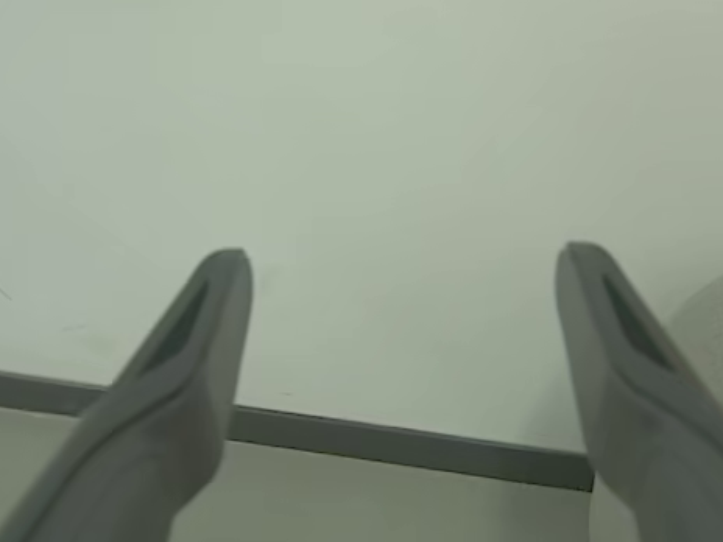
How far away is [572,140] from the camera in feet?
1.665

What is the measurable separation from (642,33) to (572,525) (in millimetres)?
433

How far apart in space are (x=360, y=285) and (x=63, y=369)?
326 millimetres

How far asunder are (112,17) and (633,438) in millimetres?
519

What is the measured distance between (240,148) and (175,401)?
0.495 m

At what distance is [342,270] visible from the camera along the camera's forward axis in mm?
611

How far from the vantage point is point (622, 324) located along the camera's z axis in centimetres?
9.2

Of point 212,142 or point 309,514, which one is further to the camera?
point 309,514

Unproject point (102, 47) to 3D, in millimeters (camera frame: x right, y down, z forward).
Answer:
(-180, -158, 537)

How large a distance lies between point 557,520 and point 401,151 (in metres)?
0.372

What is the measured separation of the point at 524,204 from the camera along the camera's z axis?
54.4cm

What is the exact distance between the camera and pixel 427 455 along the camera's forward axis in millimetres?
715

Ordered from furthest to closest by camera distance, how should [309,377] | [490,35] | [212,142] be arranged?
1. [309,377]
2. [212,142]
3. [490,35]

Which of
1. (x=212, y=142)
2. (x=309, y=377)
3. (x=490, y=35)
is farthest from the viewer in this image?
(x=309, y=377)

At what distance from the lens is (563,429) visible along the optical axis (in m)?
0.666

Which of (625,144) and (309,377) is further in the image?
(309,377)

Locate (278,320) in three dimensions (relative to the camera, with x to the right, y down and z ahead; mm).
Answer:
(-67, 41, 656)

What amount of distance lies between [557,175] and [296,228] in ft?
0.653

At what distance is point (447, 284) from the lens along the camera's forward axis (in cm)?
59.9

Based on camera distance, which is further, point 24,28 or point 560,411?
point 560,411

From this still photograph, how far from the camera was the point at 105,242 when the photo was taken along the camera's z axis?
2.107ft

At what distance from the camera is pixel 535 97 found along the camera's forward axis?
496 mm

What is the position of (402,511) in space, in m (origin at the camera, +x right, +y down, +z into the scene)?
(0.040, 0.215, 0.696)
